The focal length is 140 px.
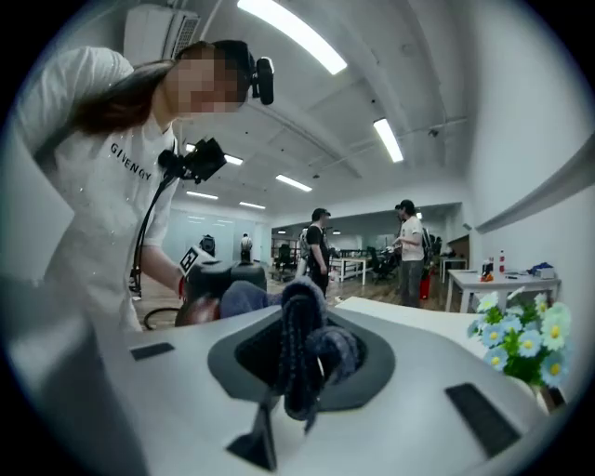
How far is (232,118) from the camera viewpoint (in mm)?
2284

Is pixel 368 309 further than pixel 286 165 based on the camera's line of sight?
No

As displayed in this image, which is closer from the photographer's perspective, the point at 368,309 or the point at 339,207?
the point at 368,309

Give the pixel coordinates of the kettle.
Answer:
[222, 278]

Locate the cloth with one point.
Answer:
(295,315)

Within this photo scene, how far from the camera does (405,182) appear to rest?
10.680 feet

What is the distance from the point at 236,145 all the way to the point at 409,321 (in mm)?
4464

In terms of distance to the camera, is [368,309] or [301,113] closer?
[368,309]

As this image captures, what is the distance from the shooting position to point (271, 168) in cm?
440.3

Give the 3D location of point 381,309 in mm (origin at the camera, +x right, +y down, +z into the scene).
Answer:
(337, 303, 504)

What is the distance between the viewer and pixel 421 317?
378 mm

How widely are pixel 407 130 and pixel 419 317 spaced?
3.264 metres

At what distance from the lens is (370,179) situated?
402.3 centimetres

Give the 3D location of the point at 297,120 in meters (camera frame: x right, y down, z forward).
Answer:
(-0.084, -2.388, 2.387)

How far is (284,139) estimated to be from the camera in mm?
3083

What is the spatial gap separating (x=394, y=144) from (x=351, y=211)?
2.687 m

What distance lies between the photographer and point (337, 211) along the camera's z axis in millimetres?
4898

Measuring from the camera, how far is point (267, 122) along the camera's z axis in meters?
2.494

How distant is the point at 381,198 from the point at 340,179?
163.4cm
